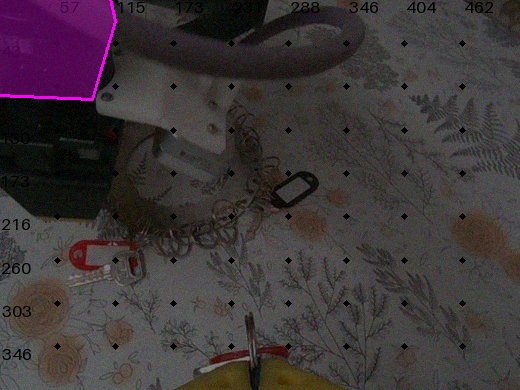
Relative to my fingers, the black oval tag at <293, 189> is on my right.
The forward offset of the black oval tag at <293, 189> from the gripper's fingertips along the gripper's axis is 24.5 centimeters.
